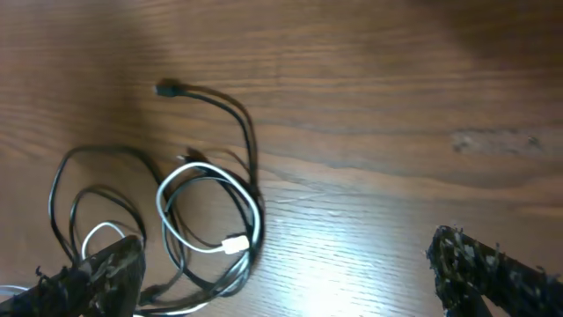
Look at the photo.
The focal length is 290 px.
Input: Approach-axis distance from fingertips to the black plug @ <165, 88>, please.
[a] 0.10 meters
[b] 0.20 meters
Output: [b] 0.20 meters
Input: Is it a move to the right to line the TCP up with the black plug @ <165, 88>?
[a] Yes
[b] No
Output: [b] No
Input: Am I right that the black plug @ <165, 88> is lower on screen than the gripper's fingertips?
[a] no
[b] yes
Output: [a] no
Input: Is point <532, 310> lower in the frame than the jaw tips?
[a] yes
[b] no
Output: [a] yes
